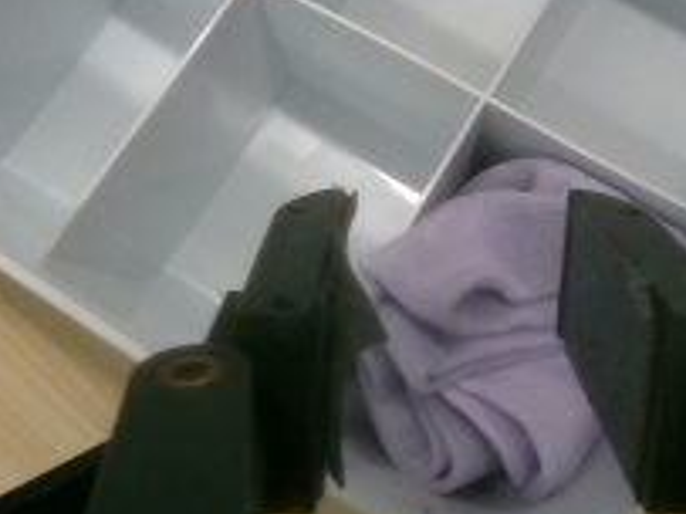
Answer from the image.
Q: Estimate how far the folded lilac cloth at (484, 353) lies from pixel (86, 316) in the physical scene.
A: I get 74 mm.
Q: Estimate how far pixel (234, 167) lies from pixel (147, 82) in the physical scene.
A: I get 40 mm.
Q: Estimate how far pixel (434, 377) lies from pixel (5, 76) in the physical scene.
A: I get 146 mm.
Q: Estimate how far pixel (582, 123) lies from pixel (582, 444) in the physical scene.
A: I get 97 mm.
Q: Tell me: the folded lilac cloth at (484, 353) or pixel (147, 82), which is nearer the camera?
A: the folded lilac cloth at (484, 353)
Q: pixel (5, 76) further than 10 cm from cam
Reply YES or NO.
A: YES
